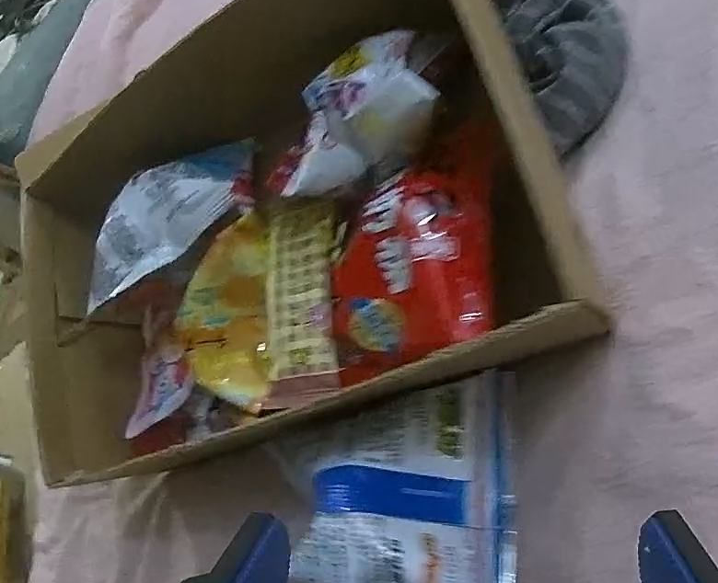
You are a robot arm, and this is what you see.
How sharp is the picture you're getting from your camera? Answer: Rather blurry, with soft detail.
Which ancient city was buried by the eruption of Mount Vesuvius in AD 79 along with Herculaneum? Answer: Pompeii was buried by that eruption along with Herculaneum.
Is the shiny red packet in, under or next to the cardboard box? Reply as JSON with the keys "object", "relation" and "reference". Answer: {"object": "shiny red packet", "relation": "in", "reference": "cardboard box"}
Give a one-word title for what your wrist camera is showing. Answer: Snacks
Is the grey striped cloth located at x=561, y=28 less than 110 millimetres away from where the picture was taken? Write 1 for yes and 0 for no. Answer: 0
